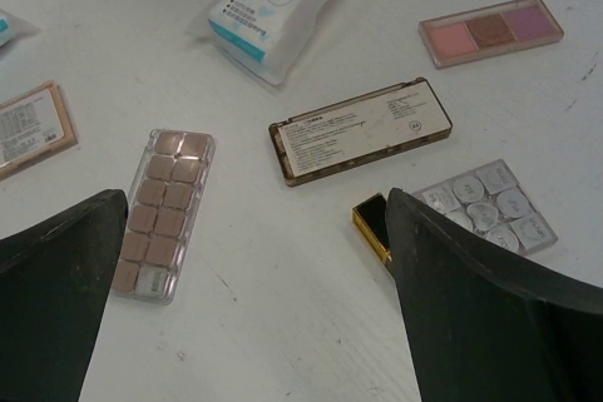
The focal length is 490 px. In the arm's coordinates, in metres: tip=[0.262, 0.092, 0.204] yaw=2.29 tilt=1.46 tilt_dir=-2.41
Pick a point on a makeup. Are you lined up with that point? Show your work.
Makeup: at (514, 25)
Spot straight below the gripper: (297, 336)
Gap right in the image ≈ 0.183 m
Gap up in the image ≈ 0.237 m
Image right, in the arm's axes = (cos(yaw), sin(yaw)) = (cos(2.29), sin(2.29)) = (-0.659, 0.752)
Image up, in the arm's axes = (-sin(yaw), cos(yaw)) = (-0.752, -0.659)
Move = gap right × image right + gap up × image up = 0.183 × (-0.659, 0.752) + 0.237 × (-0.752, -0.659) = (-0.299, -0.019) m
Goal = tip + move = (0.262, 0.092) + (-0.299, -0.019) = (-0.037, 0.073) m
Distance to move = √((-0.299)² + (-0.019)²) = 0.300 m
Lined up (within 0.02 m)? 0.300 ≥ 0.02, so no
